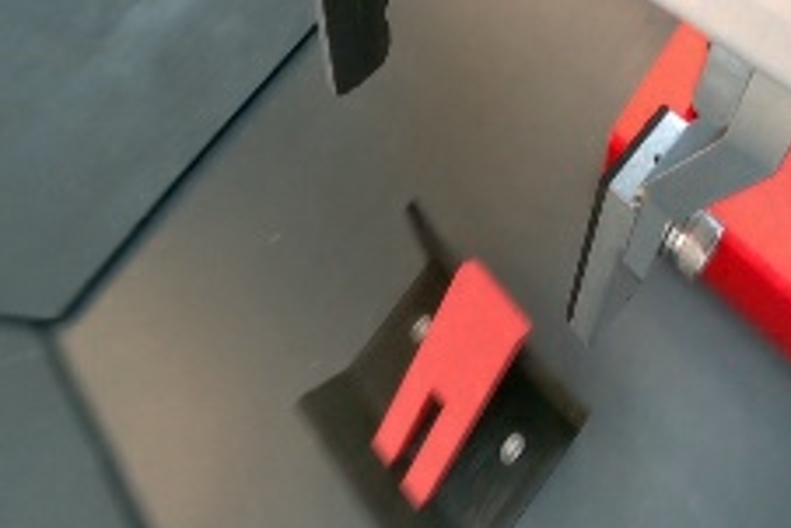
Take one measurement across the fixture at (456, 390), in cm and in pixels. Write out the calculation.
Real size: about 4.4 cm
Edges: (410, 363), (483, 406)
Size in pixels = sqrt((483 - 410)^2 + (406 - 363)^2) = 85 px
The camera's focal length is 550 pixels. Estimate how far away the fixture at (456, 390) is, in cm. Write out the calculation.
Depth = focal length * real size / size in pixels = 550 * 4.4 / 85 = 28.5 cm
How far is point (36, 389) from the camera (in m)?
0.36
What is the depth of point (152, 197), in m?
0.39
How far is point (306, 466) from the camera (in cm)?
33.7
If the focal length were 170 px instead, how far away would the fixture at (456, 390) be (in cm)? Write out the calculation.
Depth = focal length * real size / size in pixels = 170 * 4.4 / 85 = 8.8 cm
